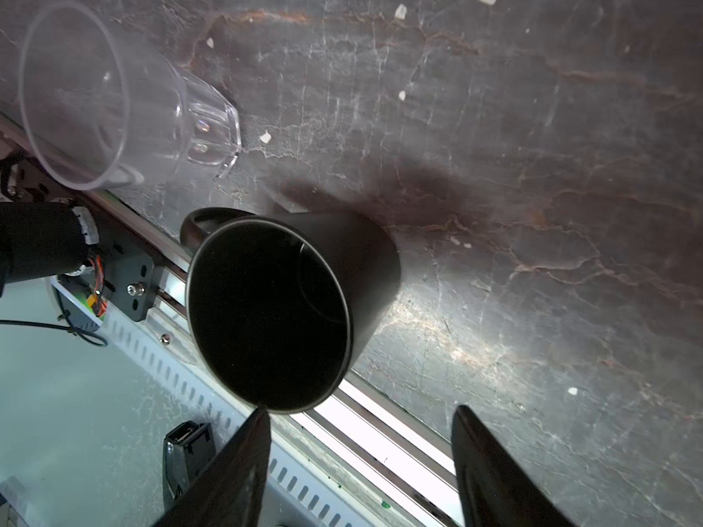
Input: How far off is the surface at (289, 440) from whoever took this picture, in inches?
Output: 10.0 inches
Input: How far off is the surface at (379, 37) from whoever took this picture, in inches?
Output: 7.0 inches
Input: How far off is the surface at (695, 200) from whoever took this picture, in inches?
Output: 5.6 inches
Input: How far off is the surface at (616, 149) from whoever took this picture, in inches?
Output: 5.9 inches
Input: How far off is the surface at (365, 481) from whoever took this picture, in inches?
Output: 9.2 inches
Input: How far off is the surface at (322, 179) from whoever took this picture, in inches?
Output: 8.1 inches
